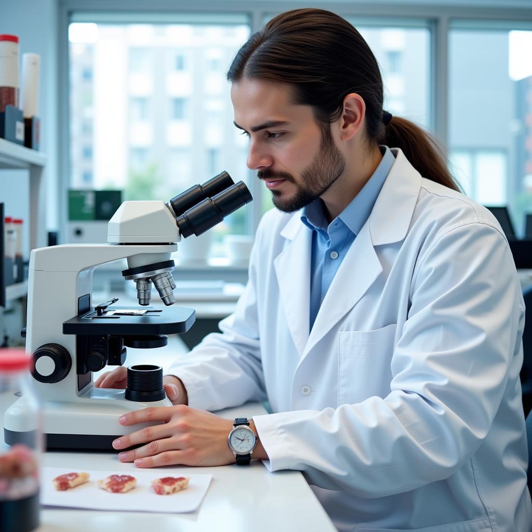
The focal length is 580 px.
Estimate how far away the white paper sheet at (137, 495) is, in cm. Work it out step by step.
Opposite edges: (41, 485), (206, 493)
True size ≈ 21.8 cm
Size in pixels = √((206 − 41)² + (493 − 485)²) = 165 px
Depth = focal length × true size ÷ size in pixels = 580 × 21.8 ÷ 165 = 76.6 cm
